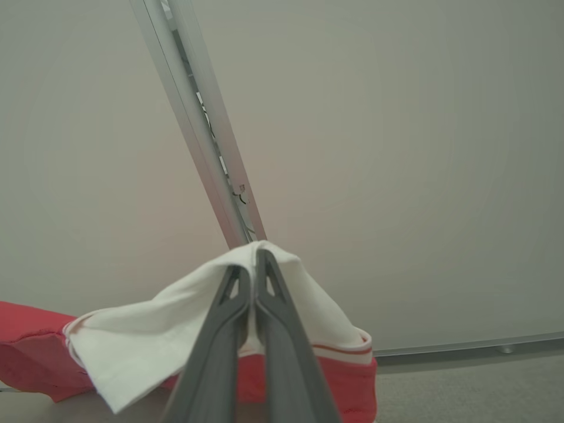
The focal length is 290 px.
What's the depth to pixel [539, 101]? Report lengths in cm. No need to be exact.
40 centimetres
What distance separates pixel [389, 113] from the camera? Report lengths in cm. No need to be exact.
42 centimetres
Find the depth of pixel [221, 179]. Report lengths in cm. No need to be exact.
47 centimetres
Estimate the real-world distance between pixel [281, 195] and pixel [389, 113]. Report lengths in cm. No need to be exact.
20 centimetres
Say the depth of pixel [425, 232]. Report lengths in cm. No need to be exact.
49 centimetres
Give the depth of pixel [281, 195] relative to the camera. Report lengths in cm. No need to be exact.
48 centimetres
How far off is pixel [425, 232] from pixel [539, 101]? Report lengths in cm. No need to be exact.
22 centimetres
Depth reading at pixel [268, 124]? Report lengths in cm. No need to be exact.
43 centimetres
